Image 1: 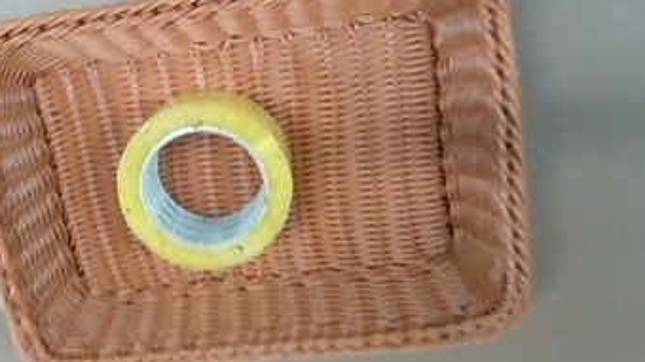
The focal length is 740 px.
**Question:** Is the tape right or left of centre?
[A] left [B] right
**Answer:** [A]

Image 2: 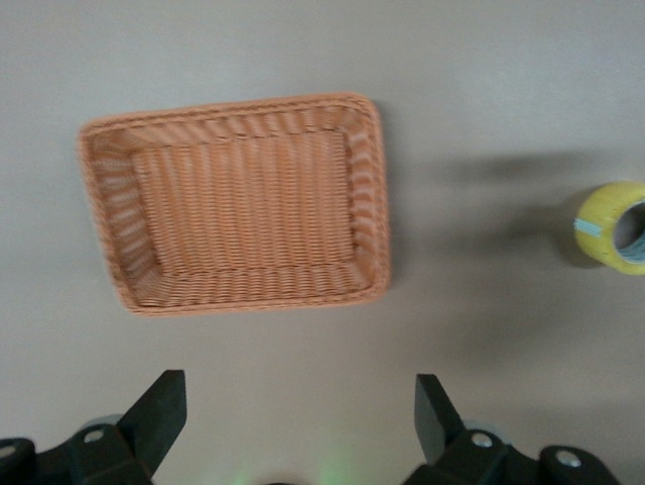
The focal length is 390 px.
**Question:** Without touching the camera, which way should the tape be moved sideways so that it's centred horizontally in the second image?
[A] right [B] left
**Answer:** [B]

